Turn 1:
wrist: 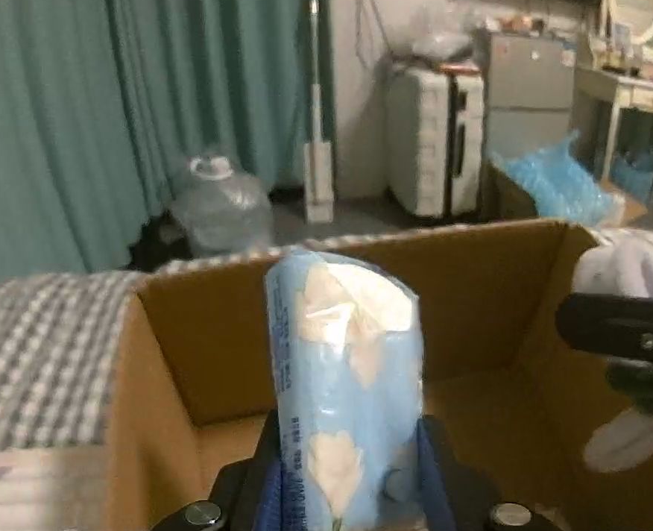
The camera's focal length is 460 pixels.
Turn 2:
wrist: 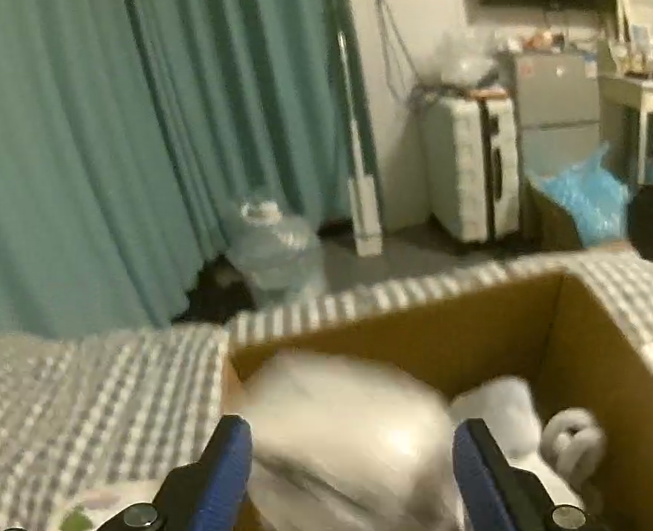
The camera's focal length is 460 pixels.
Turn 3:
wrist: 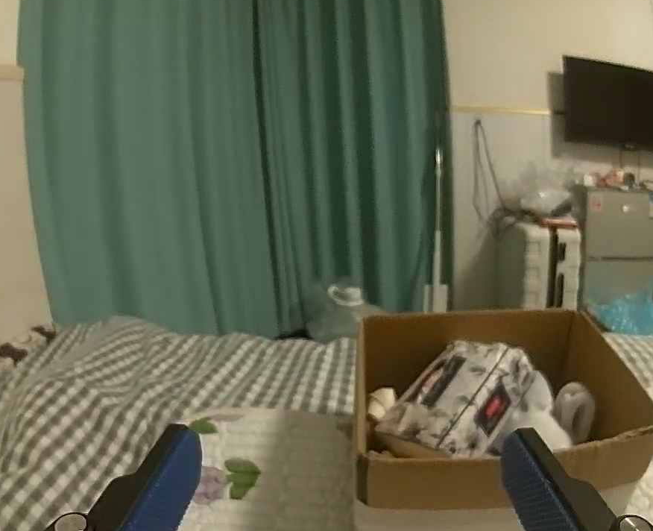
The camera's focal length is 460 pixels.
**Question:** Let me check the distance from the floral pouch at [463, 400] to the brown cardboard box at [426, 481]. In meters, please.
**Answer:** 0.088 m.

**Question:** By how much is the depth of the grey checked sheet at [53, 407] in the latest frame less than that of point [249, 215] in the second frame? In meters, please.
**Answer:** 1.111 m.

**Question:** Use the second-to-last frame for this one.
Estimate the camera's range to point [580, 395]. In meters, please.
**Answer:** 0.255 m.

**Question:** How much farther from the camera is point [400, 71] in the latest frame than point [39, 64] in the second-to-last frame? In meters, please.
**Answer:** 1.093 m.

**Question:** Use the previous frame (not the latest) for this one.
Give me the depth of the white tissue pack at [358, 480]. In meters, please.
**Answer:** 0.121 m.

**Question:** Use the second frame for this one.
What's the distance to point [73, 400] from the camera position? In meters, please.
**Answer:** 0.403 m.

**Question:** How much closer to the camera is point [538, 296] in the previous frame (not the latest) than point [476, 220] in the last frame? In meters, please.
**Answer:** 1.876 m.

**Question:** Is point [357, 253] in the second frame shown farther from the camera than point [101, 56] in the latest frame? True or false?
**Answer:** True.

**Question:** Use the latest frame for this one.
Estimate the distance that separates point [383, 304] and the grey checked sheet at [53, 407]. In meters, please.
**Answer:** 2.034 m.

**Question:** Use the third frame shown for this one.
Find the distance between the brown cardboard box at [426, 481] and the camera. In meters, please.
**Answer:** 0.243 m.

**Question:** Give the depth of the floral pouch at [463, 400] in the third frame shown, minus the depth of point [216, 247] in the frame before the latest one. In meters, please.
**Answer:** -1.853 m.

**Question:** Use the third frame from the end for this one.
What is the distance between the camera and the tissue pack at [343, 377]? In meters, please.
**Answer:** 0.107 m.

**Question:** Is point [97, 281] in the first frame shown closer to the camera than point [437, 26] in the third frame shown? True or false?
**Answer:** True.

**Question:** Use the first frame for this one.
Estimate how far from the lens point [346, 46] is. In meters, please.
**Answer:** 1.803 m.

